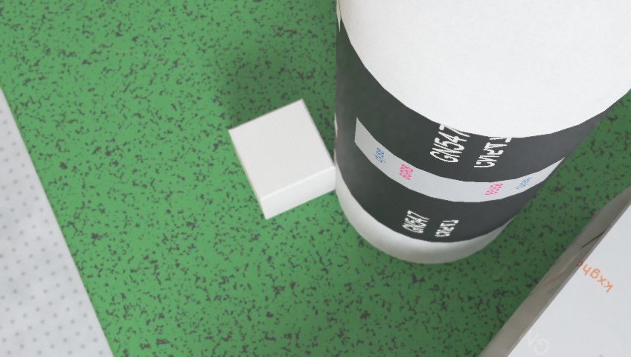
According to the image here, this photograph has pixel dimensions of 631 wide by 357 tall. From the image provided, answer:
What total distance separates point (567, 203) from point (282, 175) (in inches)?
4.61

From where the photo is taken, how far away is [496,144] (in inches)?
7.27

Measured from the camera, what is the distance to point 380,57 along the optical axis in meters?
0.173

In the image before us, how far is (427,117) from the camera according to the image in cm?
18.1

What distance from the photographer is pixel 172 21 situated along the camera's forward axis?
35.6 centimetres

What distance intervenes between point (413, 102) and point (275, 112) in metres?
0.137

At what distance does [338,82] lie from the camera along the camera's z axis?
229 mm

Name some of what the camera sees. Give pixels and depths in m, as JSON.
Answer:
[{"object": "block", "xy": [284, 158], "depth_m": 0.305}]

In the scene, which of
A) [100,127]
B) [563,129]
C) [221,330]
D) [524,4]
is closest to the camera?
[524,4]

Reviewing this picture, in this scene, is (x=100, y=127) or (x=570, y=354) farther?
(x=100, y=127)

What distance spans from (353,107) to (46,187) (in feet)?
0.558

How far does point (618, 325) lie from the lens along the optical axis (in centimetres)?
24.7

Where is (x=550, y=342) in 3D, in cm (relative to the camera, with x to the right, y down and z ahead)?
(7.0, 4.9, 24.6)

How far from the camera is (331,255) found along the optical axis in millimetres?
325

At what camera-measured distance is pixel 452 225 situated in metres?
0.261

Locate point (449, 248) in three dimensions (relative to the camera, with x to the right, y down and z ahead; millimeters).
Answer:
(49, 25, 296)

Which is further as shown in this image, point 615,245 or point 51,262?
point 51,262

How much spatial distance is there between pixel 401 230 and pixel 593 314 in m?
0.068
